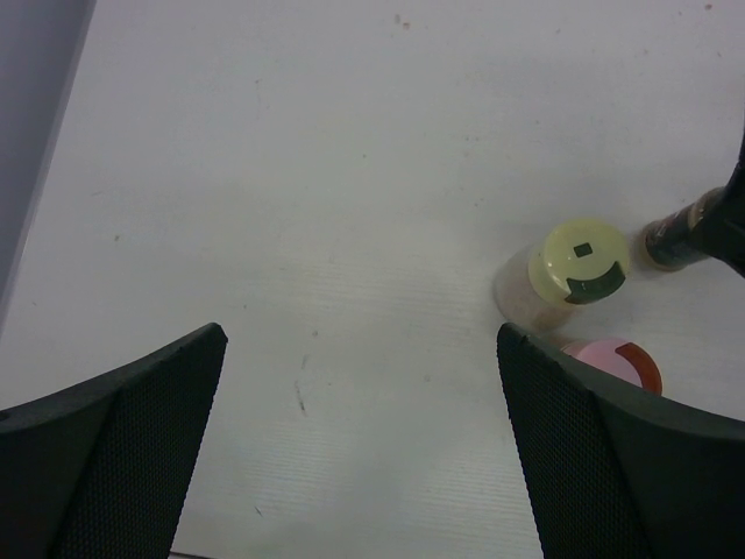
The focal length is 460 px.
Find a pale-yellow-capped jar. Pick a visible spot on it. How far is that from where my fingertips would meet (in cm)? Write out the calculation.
Where the fingertips would meet: pixel (354, 358), depth ≈ 14.8 cm
Pale-yellow-capped jar: pixel (577, 264), depth ≈ 24.6 cm
Forward = object depth − fingertip depth = 24.6 − 14.8 = 9.8 cm
Right of the fingertips ≈ 11.6 cm
Down from the fingertips ≈ -3.4 cm
Distance = √(forward² + right² + down²) = √(9.8² + 11.6² + (-3.4)²) = 15.6 cm
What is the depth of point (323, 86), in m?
0.397
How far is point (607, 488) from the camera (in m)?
0.084
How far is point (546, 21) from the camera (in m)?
0.395
